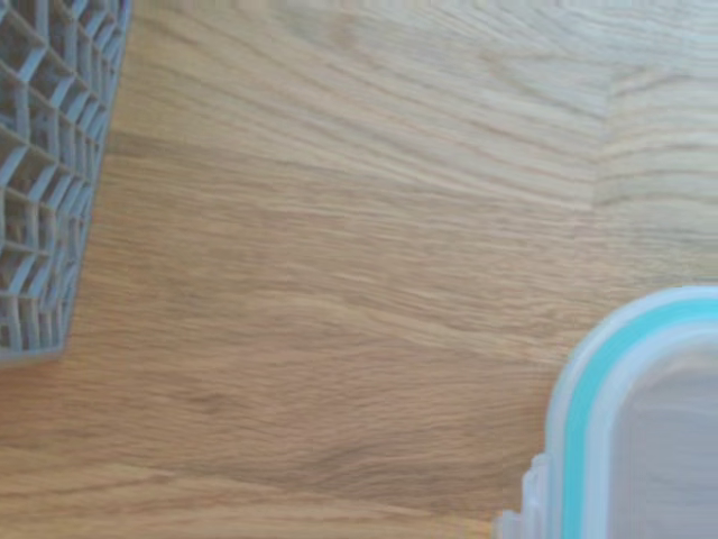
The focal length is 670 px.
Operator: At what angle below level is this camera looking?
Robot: About 85°
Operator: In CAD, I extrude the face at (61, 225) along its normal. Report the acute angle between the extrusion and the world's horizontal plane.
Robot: About 5°
